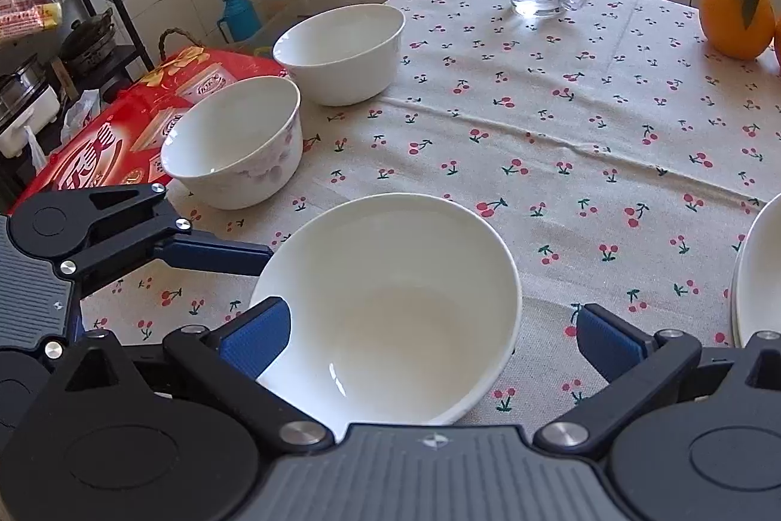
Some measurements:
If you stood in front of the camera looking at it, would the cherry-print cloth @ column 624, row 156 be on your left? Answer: yes
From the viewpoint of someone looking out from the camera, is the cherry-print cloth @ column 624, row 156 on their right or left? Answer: right
